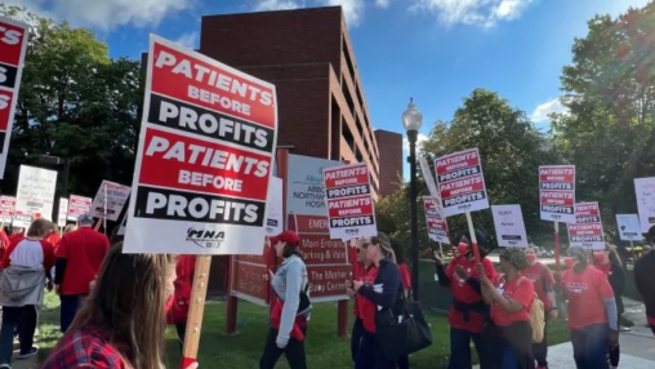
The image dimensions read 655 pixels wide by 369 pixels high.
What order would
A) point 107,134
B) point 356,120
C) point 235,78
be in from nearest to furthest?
point 235,78 < point 107,134 < point 356,120

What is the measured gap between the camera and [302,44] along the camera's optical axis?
2770 centimetres

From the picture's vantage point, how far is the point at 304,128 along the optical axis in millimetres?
24090

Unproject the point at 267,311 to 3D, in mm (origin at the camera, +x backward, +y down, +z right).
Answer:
(-12500, 3404, -1590)

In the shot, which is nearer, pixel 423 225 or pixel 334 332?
pixel 334 332

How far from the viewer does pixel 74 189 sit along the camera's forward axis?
25890 mm

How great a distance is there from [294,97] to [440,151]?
28.5 feet

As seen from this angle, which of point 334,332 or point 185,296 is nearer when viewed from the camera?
point 185,296

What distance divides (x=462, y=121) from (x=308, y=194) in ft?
56.8

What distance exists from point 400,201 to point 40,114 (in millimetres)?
20720

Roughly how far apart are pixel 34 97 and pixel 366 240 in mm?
28041

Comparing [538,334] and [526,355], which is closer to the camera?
[526,355]

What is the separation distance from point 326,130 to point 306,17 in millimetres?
8579

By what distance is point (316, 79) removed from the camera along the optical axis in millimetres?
24568

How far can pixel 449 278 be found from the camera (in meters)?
5.63

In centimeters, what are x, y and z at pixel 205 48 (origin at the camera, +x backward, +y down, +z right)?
(-2808, -823, -732)

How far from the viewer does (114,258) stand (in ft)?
5.92

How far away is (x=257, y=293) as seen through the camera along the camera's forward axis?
9122mm

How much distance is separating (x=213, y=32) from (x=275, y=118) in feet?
90.5

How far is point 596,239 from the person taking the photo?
32.9ft

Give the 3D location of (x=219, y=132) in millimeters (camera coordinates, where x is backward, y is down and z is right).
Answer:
(-2566, -289, -590)

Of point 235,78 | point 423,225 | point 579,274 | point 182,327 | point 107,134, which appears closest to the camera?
point 235,78

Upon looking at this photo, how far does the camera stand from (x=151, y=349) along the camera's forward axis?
1.65 metres
